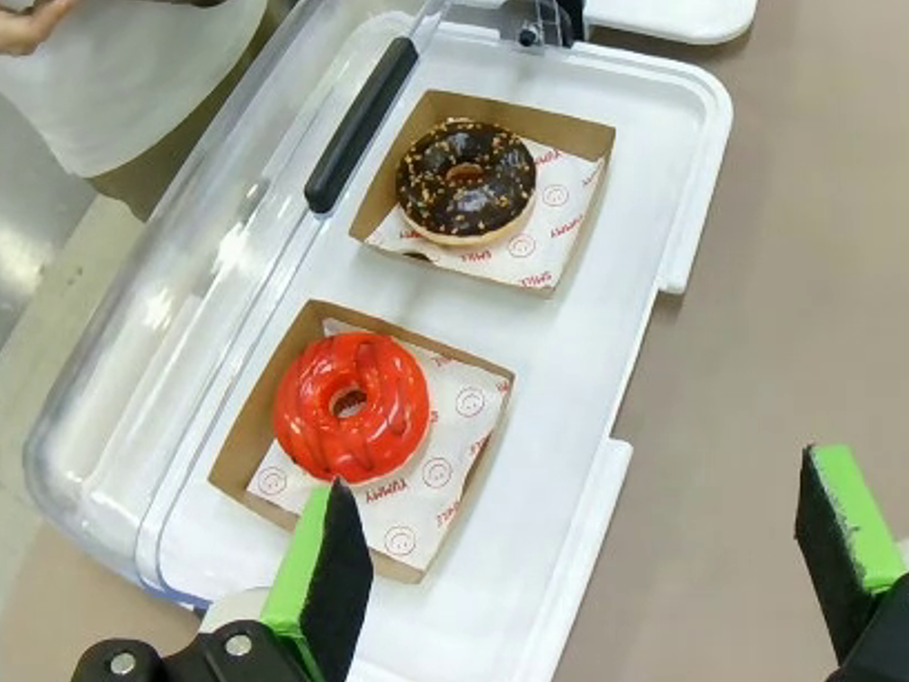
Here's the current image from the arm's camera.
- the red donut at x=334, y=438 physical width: 9.0 cm
